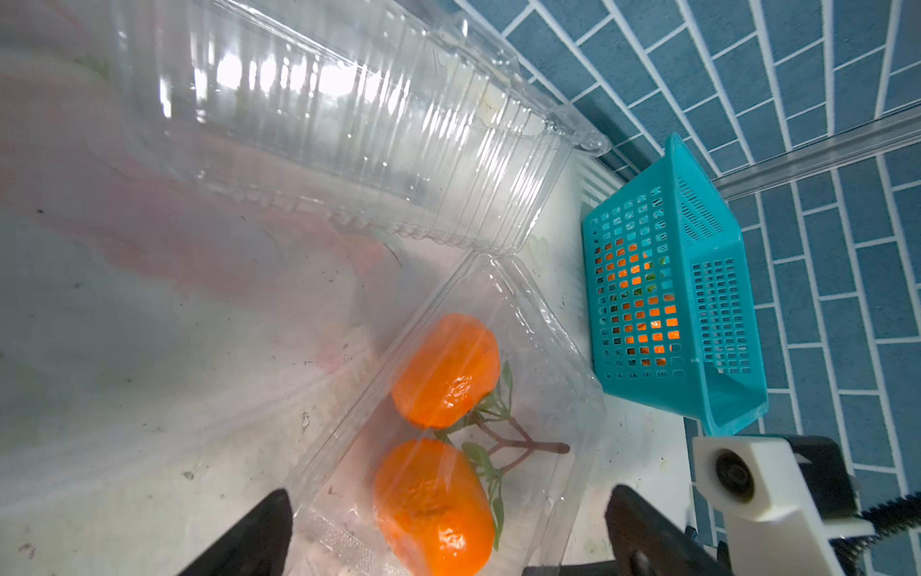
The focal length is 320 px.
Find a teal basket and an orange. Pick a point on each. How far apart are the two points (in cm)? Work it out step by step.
Teal basket: at (676, 346), depth: about 27.8 cm
Orange: at (449, 377), depth: about 19.7 cm
Gap across the image: about 19.7 cm
Depth gap = 27.8 - 19.7 = 8.1 cm
Straight-line distance = sqrt(gap across the image^2 + depth gap^2) = sqrt(19.7^2 + 8.1^2) = 21.3 cm
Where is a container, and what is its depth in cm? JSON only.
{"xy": [324, 78], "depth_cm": 18.5}
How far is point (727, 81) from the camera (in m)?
0.370
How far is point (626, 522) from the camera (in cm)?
8.3
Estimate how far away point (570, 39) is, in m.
0.316
